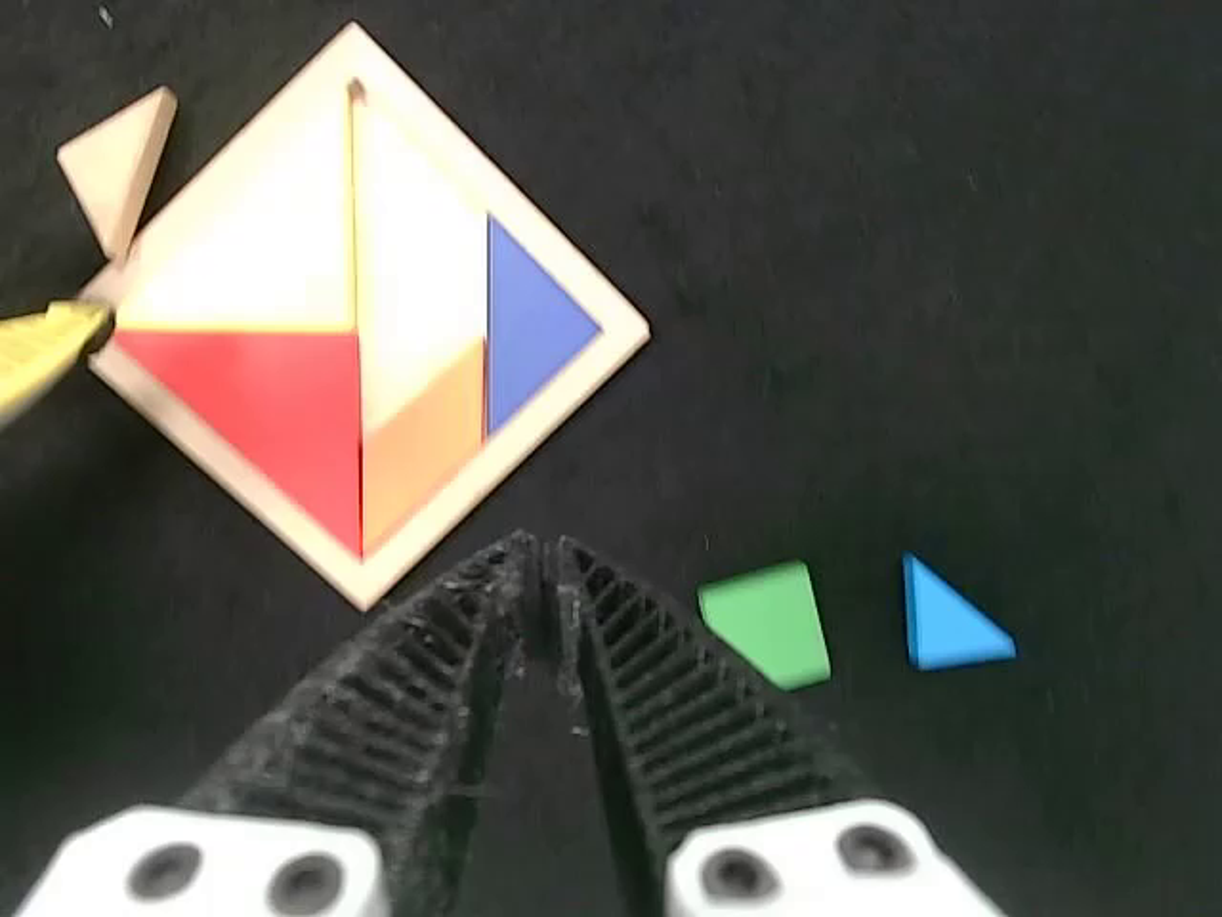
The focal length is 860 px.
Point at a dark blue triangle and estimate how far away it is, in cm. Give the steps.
Position in the image: (541, 329)
Opposite edges: (490, 325), (599, 327)
Span in the image = √((599 - 490)² + (327 - 325)²) = 109 px
Actual span ≈ 3.3 cm
Depth = focal length · actual span / span in the image = 860 · 3.3 / 109 = 26.0 cm
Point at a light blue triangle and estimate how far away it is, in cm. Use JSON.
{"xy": [951, 631], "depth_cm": 29.1}
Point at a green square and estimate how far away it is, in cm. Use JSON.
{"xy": [760, 612], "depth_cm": 27.6}
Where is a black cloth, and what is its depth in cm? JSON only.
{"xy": [909, 234], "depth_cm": 27.6}
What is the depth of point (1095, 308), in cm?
28.5
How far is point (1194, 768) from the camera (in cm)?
31.2
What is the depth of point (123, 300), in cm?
24.8
